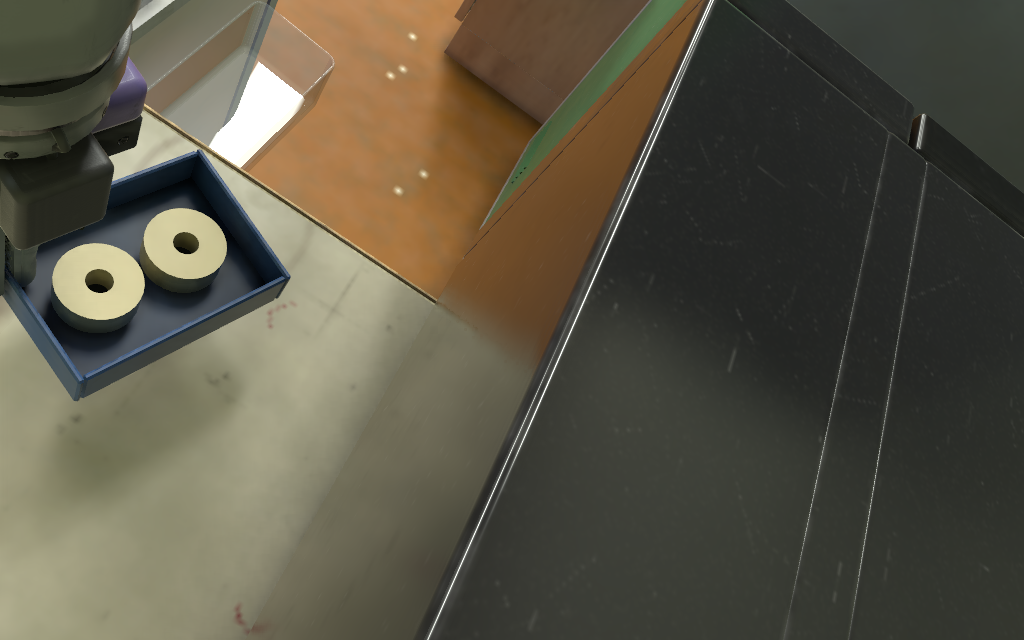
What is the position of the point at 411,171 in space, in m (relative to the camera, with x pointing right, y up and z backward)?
(-0.190, 0.280, -1.726)

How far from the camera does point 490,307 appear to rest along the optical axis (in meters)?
0.381

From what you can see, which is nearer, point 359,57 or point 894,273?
point 894,273

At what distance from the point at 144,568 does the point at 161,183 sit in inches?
7.39

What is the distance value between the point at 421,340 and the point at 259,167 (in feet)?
3.836

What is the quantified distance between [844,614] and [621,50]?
126.9 centimetres

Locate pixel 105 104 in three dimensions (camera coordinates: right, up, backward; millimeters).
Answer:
(-128, 68, -288)

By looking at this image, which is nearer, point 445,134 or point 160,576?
point 160,576

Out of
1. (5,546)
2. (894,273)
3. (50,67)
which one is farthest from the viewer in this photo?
(5,546)

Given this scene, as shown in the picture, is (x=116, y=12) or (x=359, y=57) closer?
(x=116, y=12)

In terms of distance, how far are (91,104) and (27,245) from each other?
2.52 inches

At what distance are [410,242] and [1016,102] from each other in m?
1.086

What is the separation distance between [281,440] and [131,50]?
0.415 metres

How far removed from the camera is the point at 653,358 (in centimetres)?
27.6

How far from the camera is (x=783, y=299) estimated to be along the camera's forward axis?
314 millimetres

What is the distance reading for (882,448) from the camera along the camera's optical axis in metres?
0.307

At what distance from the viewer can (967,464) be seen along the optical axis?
12.76 inches

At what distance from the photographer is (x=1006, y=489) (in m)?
0.329

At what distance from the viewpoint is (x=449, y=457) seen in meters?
0.288

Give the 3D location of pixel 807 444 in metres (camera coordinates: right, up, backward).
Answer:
(0.094, -0.040, -0.291)

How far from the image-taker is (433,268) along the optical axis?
1.661 meters

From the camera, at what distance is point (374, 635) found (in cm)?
24.3

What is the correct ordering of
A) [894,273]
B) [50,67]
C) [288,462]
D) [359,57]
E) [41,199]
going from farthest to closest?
[359,57] → [288,462] → [894,273] → [41,199] → [50,67]
